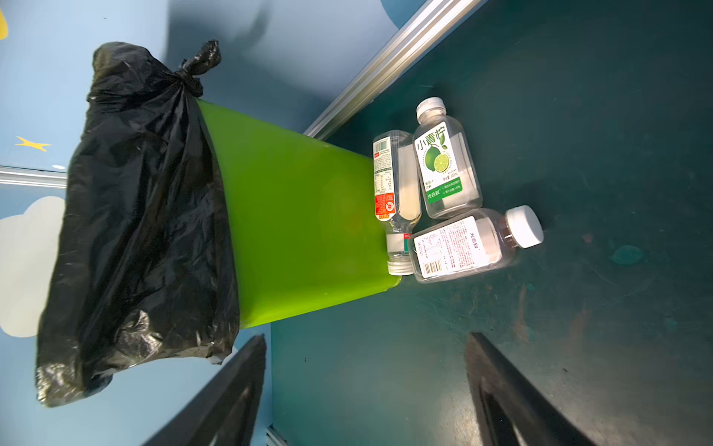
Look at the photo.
Q1. Which is closer, the lime-green bin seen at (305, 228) or the white-capped bottle seen at (446, 171), to the gripper fingertips? Answer in JSON.
A1. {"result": "lime-green bin"}

